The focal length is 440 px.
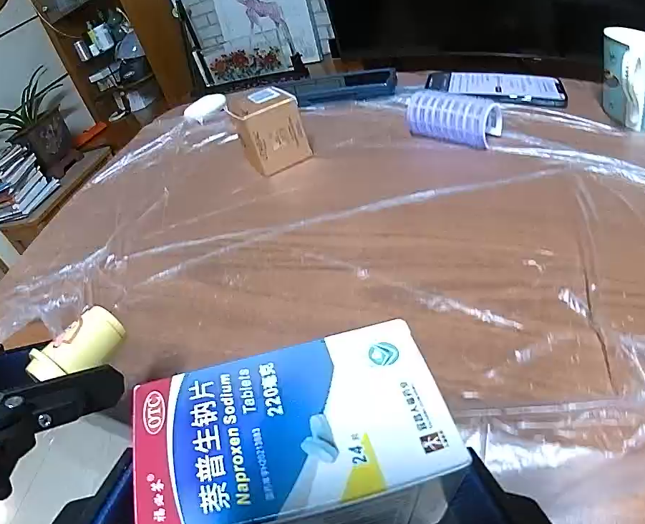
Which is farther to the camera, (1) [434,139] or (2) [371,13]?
(2) [371,13]

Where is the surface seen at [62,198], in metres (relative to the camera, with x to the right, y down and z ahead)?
(-1.001, -0.289, 1.505)

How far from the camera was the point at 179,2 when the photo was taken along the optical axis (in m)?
1.67

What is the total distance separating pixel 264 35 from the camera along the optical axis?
1524 mm

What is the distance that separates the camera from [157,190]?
41.5cm

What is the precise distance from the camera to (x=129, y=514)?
3.29 inches

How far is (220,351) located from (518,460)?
16.4 centimetres

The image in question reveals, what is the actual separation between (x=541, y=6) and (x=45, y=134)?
182.2 cm

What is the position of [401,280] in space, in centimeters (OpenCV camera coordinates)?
(4.4, 0.9, 24.3)

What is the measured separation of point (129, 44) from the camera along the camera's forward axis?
66.96 inches

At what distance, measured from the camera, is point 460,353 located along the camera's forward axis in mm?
199

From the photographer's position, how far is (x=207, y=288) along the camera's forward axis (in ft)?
0.92

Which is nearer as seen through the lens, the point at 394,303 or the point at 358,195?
the point at 394,303

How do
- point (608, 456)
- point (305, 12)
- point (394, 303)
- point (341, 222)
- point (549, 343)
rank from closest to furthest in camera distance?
point (608, 456) < point (549, 343) < point (394, 303) < point (341, 222) < point (305, 12)

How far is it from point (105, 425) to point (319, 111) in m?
0.36

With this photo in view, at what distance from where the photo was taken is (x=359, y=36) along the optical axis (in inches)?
50.16

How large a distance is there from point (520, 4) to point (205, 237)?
4.017 feet
